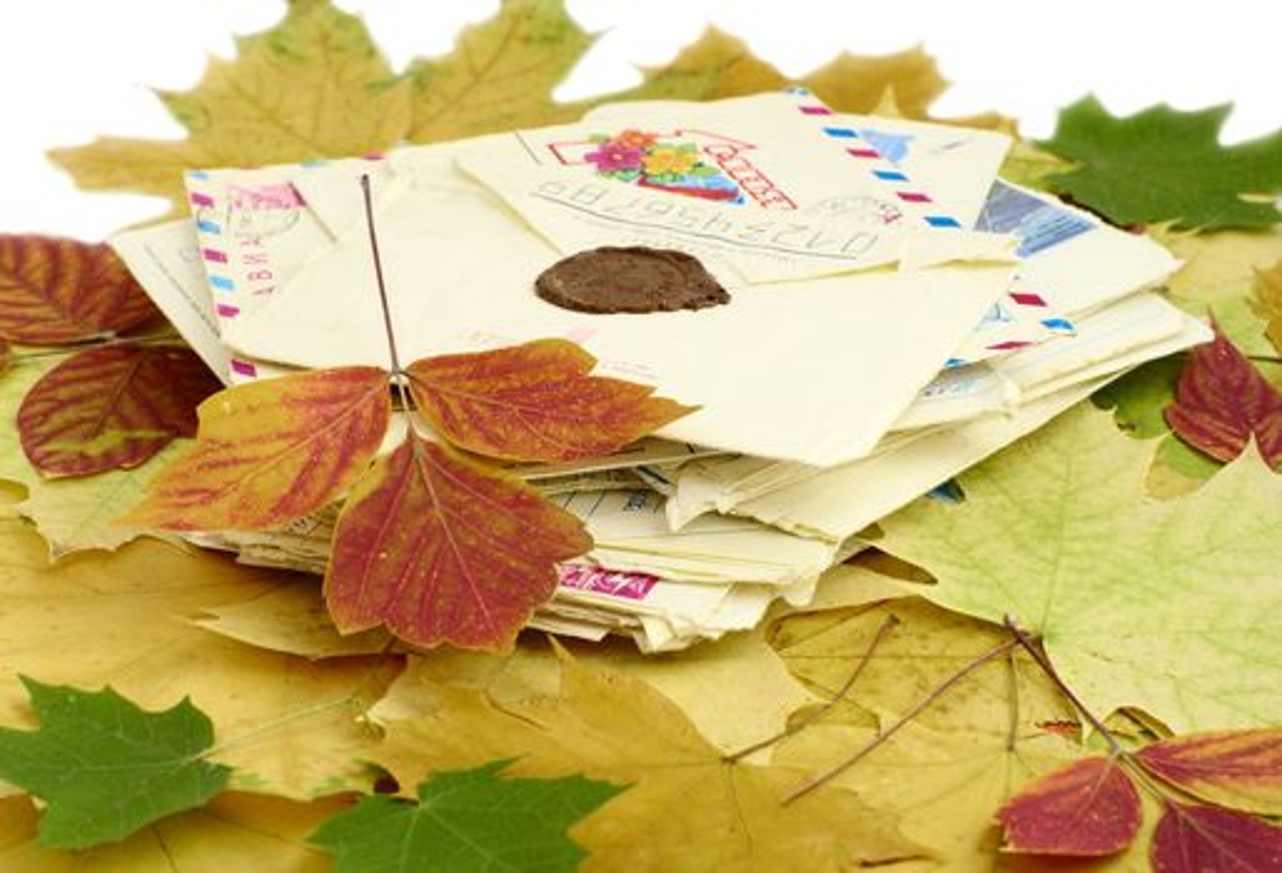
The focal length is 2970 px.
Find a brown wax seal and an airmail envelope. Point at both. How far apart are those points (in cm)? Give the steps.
Brown wax seal: pixel (629, 280), depth ~ 65.5 cm
Airmail envelope: pixel (697, 357), depth ~ 62.6 cm
Difference across the image ~ 2.3 cm
Depth difference = 65.5 - 62.6 = 2.9 cm
Straight-line distance = sqrt(difference across the image**2 + depth difference**2) = sqrt(2.3**2 + 2.9**2) = 3.7 cm
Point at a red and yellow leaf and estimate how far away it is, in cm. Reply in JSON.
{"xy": [534, 402], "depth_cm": 60.4}
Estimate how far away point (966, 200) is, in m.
0.710
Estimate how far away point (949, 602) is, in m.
0.612
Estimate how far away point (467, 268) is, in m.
0.668
